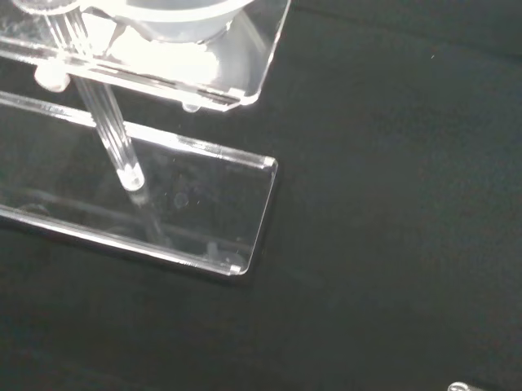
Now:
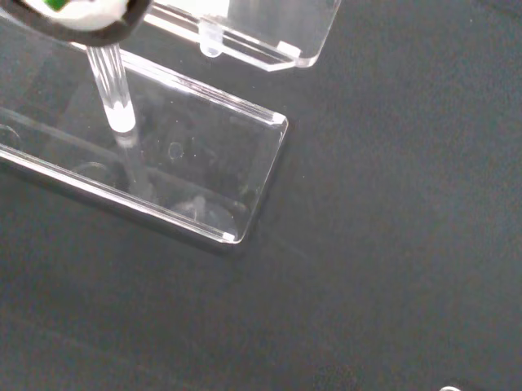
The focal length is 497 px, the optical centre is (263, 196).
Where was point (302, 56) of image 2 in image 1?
[246, 95]
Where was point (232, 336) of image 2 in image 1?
[247, 358]
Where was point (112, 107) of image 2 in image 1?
[123, 169]
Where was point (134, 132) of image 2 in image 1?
[144, 189]
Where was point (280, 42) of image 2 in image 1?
[231, 88]
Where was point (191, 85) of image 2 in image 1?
[189, 143]
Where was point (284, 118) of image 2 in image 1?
[273, 160]
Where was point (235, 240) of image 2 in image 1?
[241, 271]
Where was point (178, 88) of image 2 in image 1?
[178, 148]
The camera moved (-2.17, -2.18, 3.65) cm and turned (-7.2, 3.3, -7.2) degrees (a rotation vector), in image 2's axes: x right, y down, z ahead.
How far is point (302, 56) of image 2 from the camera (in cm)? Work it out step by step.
Same point in image 1: (246, 95)
Lens distortion: small
With the camera's turn undone = (246, 95) rotated by (7.2, -3.3, 7.2) degrees = (234, 24)
Parallax in x = 234 - 302 = -68 px
Pixels from centre = 234 - 263 = -29 px
Depth = (focal length * move right - pixels from centre * move ahead) / parallax = (497 * (-2.17) - (-29) * 3.65) / (-68) = (-1078.49 - (-105.85)) / (-68) = -972.64 / (-68) = 14.3 cm
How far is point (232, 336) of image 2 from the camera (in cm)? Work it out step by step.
Same point in image 1: (247, 358)
Lens distortion: small
With the camera's turn undone = (247, 358) rotated by (7.2, -3.3, 7.2) degrees = (203, 287)
Parallax in y = 287 - 336 = -49 px
Pixels from centre = 287 - 196 = 91 px
Depth = (focal length * move down - pixels from centre * move ahead) / parallax = (497 * (-2.18) - 91 * 3.65) / (-49) = (-1083.46 - 332.15) / (-49) = -1415.61 / (-49) = 28.9 cm
